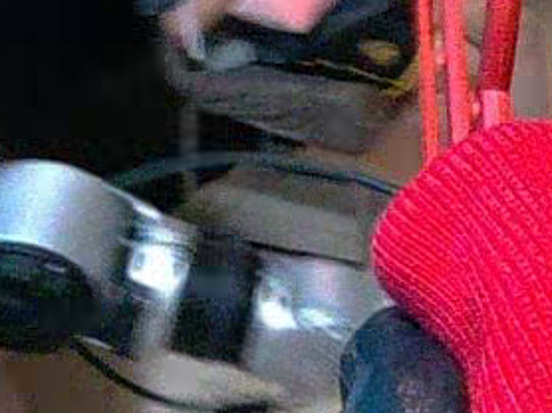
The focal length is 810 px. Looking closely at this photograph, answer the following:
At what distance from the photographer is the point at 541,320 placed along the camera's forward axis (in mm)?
64

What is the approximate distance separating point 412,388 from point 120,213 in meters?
0.33

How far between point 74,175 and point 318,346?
13.5cm

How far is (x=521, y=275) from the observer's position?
0.07 metres

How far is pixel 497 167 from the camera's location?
0.07m

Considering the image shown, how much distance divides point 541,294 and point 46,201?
32.6 cm

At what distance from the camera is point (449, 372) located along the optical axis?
2.69 inches

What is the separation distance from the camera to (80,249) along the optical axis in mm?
365

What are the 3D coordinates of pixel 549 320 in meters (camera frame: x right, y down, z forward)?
(0.023, 0.010, 0.064)

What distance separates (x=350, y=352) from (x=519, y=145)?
0.03m

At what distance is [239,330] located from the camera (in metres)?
0.38

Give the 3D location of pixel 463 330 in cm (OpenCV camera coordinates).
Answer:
(1.7, 1.1, 6.9)

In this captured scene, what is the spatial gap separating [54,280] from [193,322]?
0.06 meters

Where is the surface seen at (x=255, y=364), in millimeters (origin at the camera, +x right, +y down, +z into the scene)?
(-9, 76, 386)

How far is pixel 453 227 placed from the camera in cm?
7.3

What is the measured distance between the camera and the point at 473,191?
0.241 feet

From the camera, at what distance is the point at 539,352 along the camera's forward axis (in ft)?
0.20
